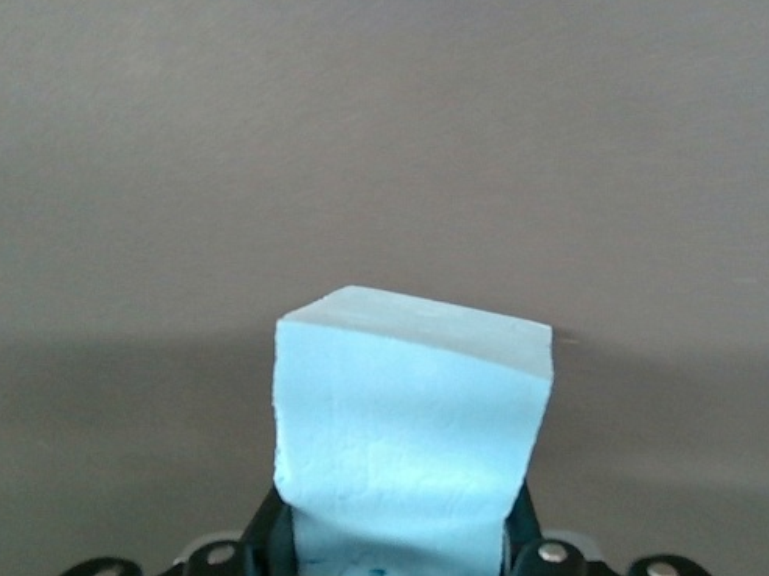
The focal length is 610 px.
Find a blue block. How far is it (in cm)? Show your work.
Location: (412, 400)
Opposite edges: (276, 415), (522, 476)
Size in pixels = sqrt((522 - 276)**2 + (476 - 415)**2) = 253 px
Actual size ~ 5.5 cm
Depth = focal length * actual size / size in pixels = 610 * 5.5 / 253 = 13.3 cm
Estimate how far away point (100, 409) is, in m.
0.219
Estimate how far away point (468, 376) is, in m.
0.128
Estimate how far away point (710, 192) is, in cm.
19.1
